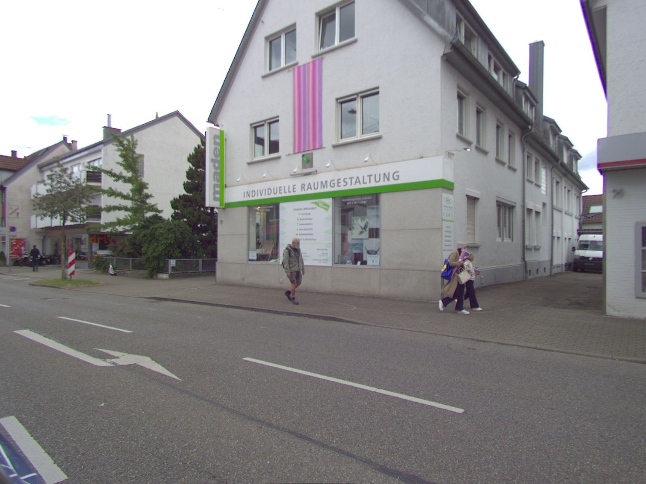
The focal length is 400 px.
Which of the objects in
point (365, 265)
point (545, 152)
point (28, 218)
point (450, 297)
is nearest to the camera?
point (450, 297)

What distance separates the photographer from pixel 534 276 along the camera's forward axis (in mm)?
19342

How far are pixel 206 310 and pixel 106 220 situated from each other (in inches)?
924

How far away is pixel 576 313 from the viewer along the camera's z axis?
8.69 m

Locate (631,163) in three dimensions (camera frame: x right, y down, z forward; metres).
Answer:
(5.93, -1.47, 7.87)

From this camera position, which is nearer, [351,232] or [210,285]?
[351,232]

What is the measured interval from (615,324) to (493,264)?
6.60 m

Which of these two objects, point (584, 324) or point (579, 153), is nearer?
point (584, 324)

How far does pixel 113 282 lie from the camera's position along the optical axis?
1891cm

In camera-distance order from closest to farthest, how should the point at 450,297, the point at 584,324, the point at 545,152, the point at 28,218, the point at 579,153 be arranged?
the point at 584,324 < the point at 450,297 < the point at 545,152 < the point at 579,153 < the point at 28,218

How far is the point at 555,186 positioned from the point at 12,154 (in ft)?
183

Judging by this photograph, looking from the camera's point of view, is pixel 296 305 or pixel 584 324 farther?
pixel 296 305

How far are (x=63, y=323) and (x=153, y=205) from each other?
2611cm

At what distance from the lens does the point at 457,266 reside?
8960 millimetres

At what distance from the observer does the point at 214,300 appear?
12.0 metres

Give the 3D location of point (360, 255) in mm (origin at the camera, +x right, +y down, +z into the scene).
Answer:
(1283, 445, 13826)

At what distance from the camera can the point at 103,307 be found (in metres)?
11.0

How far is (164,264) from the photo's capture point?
19.7 meters

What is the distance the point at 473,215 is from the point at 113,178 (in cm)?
2309

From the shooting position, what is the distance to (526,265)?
17.8 metres

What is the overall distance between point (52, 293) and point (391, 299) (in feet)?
42.8

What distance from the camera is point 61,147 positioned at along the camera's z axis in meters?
40.1

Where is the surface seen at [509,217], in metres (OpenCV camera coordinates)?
(7.76, -1.00, 16.91)
